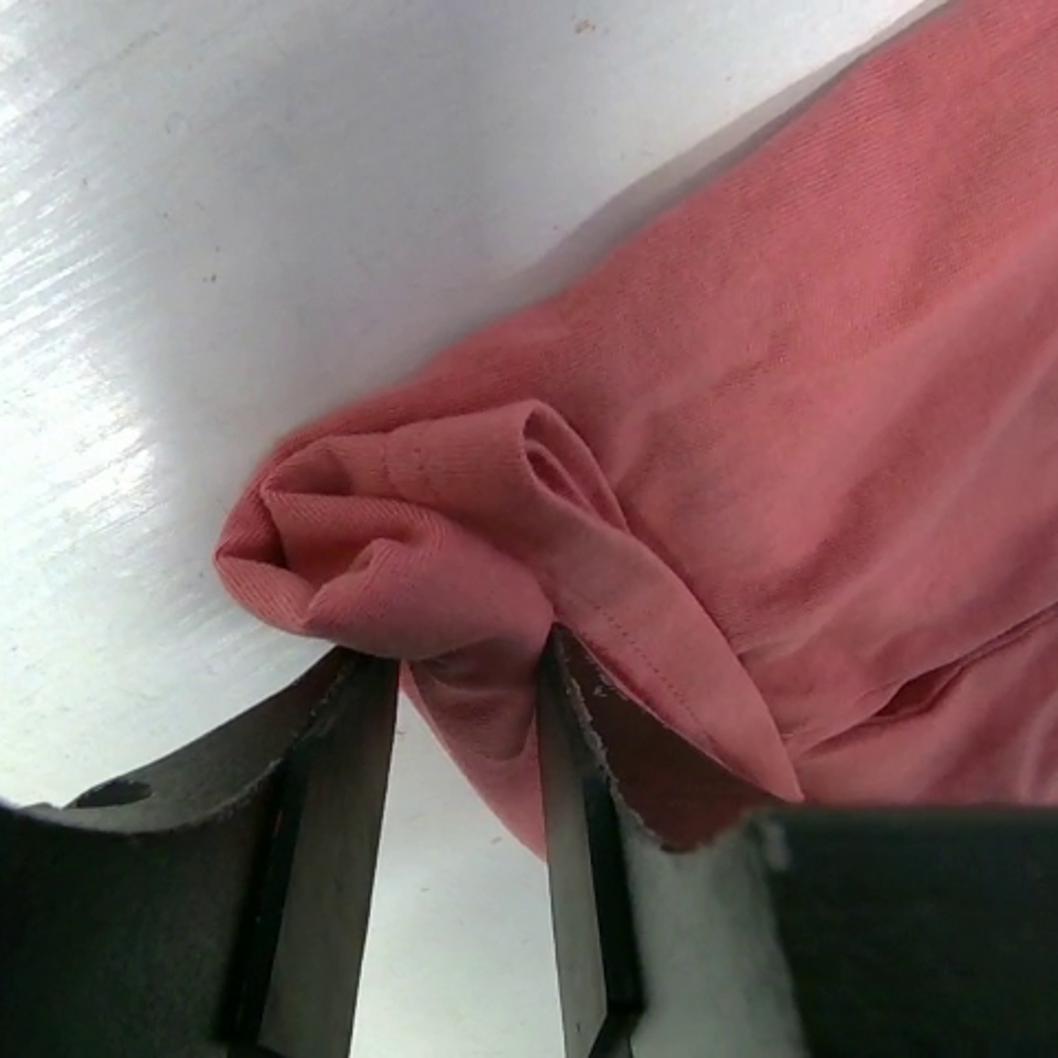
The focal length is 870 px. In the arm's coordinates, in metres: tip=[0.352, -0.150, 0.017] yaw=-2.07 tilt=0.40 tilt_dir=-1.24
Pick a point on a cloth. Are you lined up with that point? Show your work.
Cloth: pixel (843, 461)
Going straight down, the gripper lands at: (465, 637)
Offset right in the image ≈ 0.068 m
Offset up in the image ≈ 0.026 m
Image right, in the arm's axes = (cos(yaw), sin(yaw)) = (cos(-2.07), sin(-2.07)) = (-0.479, -0.878)
Image up, in the arm's axes = (-sin(yaw), cos(yaw)) = (0.878, -0.479)
Move = offset right · image right + offset up · image up = 0.068 · (-0.479, -0.878) + 0.026 · (0.878, -0.479) = (-0.010, -0.072) m
Goal = tip + move = (0.352, -0.150) + (-0.010, -0.072) = (0.342, -0.222) m
Length of the move = √((-0.010)² + (-0.072)²) = 0.073 m
Lined up (within 0.02 m)? 0.073 ≥ 0.02, so no
